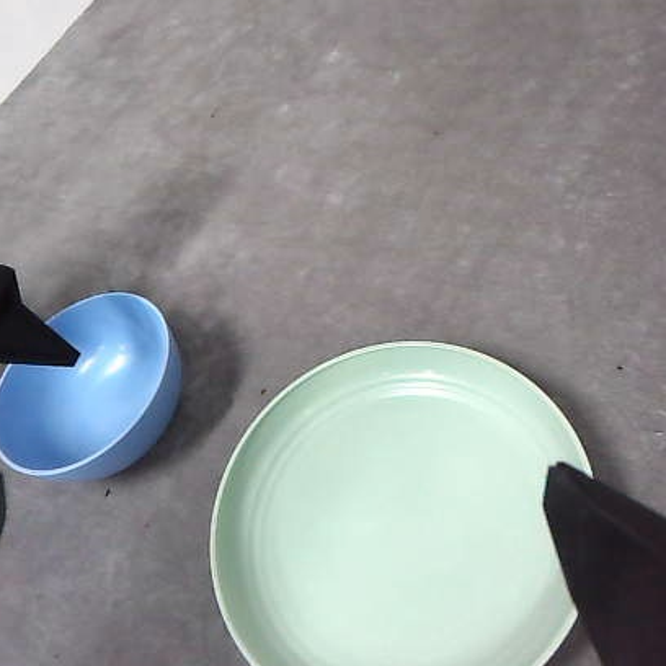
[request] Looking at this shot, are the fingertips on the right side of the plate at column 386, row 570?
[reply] No
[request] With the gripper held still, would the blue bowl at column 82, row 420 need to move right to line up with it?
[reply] Yes
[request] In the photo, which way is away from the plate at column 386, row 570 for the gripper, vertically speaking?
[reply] Up
